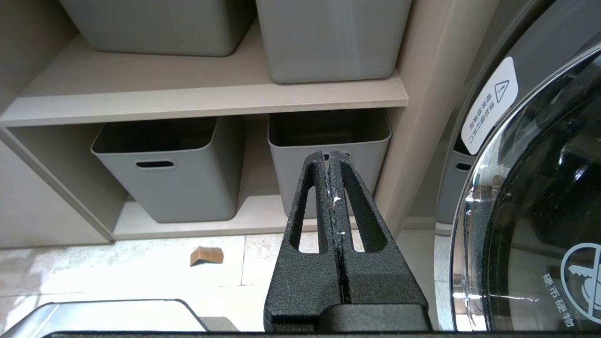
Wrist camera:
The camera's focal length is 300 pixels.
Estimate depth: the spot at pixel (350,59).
51.4 cm
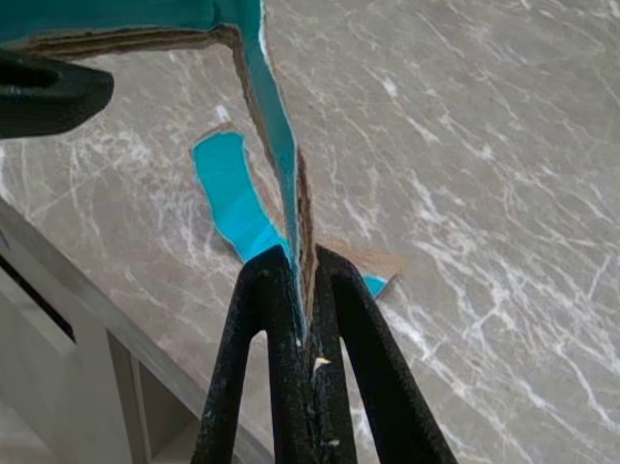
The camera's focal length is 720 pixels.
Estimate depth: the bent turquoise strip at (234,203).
34.7 cm
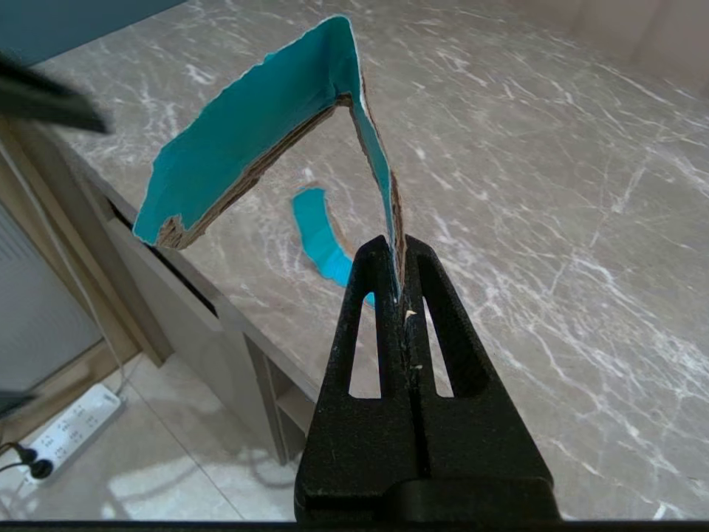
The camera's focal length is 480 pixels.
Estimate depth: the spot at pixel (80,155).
40.6 cm
